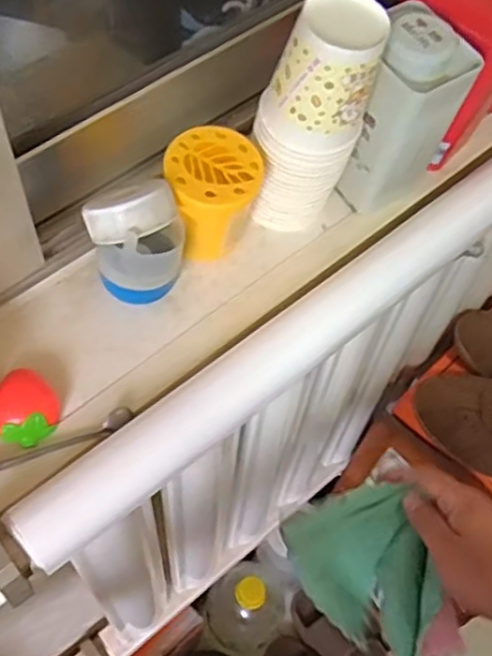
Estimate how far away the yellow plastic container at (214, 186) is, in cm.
47.7
